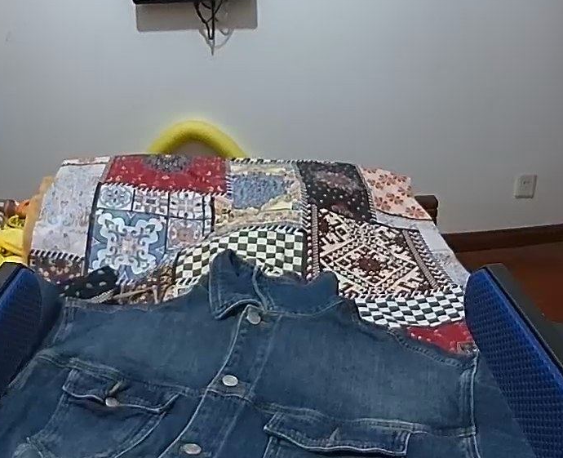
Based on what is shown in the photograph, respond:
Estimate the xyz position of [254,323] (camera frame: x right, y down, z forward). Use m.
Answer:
(-0.029, 0.109, 0.569)

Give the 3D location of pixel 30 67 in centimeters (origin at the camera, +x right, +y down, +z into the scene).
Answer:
(-87.6, -53.5, 152.5)

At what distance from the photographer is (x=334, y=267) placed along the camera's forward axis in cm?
76.3

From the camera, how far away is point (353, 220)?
0.879 m

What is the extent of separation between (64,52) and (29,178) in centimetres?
49.8

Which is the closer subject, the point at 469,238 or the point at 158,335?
the point at 158,335

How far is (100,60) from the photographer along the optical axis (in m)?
1.526

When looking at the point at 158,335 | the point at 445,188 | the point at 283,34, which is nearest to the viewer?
the point at 158,335

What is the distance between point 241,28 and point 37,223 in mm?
995

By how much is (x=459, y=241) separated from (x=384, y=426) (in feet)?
4.885

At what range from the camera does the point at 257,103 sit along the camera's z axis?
1.598 m

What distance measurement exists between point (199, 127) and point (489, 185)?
1063 millimetres

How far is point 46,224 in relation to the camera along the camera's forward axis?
783 millimetres

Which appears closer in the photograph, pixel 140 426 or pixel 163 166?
pixel 140 426

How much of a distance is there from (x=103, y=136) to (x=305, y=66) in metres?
0.734

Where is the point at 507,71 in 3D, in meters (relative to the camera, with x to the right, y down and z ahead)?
(0.793, -0.510, 1.551)

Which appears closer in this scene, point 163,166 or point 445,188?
point 163,166

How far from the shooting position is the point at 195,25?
4.873ft

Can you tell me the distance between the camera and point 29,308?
10.2 cm

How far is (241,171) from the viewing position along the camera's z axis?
971 mm

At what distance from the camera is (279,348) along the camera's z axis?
539 millimetres

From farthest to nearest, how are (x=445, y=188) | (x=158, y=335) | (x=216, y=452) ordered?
(x=445, y=188) → (x=158, y=335) → (x=216, y=452)

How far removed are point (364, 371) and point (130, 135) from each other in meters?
1.358
